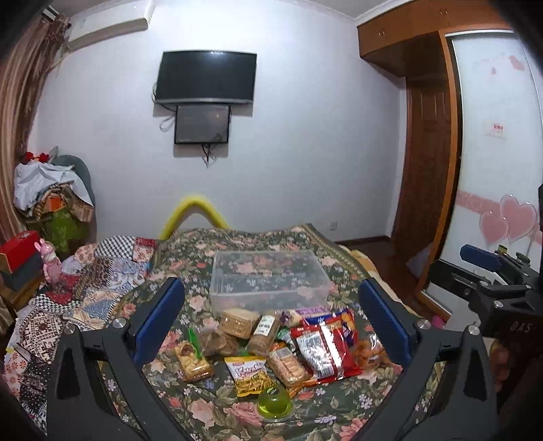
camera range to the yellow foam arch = 148.2 centimeters
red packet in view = Yes
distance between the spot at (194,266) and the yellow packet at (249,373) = 35.9 centimeters
